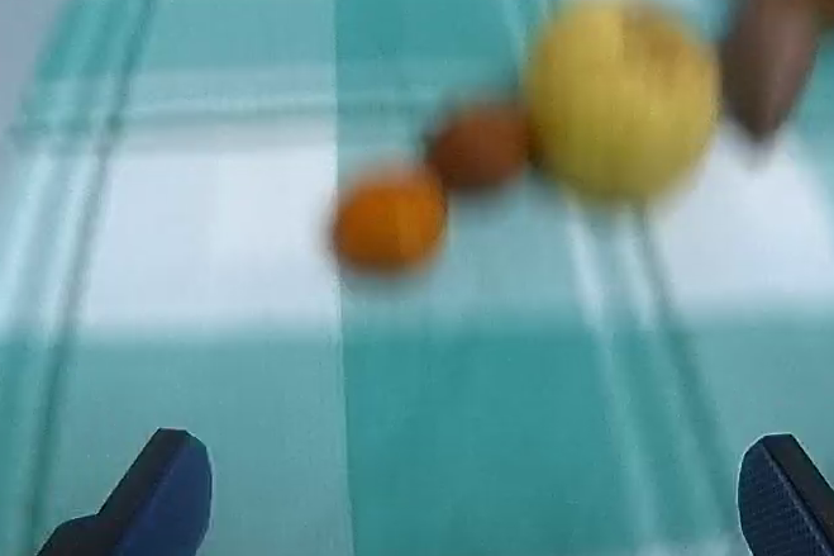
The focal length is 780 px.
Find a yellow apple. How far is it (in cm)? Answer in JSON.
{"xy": [616, 88], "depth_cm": 21.5}
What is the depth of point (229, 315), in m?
0.205
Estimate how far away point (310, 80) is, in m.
0.271
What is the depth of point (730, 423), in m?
0.198
